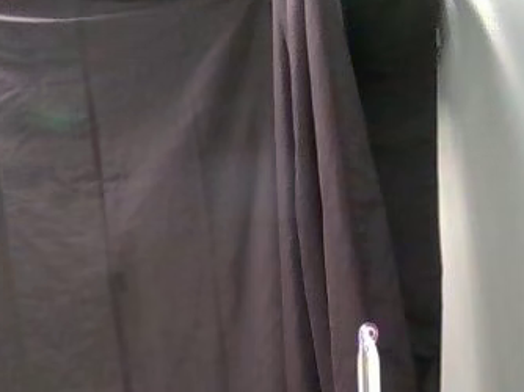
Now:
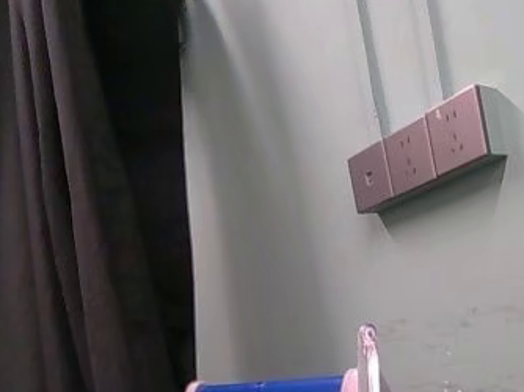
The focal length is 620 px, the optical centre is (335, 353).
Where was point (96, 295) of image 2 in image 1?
[344, 318]
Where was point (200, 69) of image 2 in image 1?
[458, 73]
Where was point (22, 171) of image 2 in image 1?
[276, 190]
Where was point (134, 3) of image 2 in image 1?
[392, 11]
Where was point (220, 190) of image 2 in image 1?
[475, 204]
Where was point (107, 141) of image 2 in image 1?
[363, 152]
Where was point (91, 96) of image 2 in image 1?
[349, 105]
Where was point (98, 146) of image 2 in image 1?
[353, 158]
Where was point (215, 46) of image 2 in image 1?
[478, 44]
